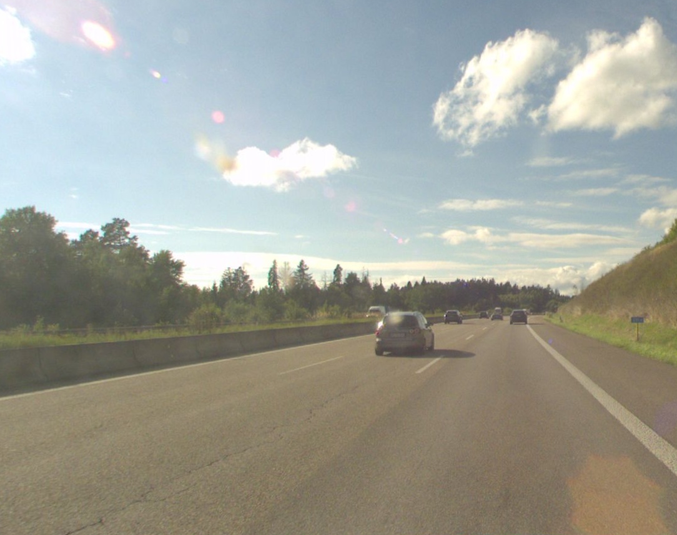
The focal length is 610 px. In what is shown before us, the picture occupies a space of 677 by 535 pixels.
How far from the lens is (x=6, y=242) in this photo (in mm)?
86766

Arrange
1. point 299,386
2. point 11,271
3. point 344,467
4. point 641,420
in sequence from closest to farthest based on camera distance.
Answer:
point 344,467, point 641,420, point 299,386, point 11,271

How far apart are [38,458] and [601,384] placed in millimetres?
9013

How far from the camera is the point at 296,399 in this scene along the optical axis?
1125cm

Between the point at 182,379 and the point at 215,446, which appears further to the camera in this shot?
the point at 182,379

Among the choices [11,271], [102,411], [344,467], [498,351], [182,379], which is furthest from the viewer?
[11,271]

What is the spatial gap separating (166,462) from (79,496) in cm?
105

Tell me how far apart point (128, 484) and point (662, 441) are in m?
5.49

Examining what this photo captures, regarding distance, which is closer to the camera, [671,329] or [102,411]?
[102,411]

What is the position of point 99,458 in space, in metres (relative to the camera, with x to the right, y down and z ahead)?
(-2.44, 2.07, 7.31)

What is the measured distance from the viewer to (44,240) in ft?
294

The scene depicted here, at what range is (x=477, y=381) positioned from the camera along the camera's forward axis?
1270cm

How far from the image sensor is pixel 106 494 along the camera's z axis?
582 cm

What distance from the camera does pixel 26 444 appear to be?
331 inches

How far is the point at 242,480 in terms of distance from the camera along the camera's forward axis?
599cm

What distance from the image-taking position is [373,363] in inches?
718

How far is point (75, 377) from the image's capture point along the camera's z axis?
16.8 m

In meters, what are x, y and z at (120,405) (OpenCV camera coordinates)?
(-3.48, 2.36, 11.47)

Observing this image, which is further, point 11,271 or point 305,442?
point 11,271

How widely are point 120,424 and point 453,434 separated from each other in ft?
16.1

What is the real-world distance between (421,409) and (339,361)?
33.1ft

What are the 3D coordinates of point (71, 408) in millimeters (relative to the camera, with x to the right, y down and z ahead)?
(-4171, 2349, 11353)

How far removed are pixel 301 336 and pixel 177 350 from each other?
11650mm
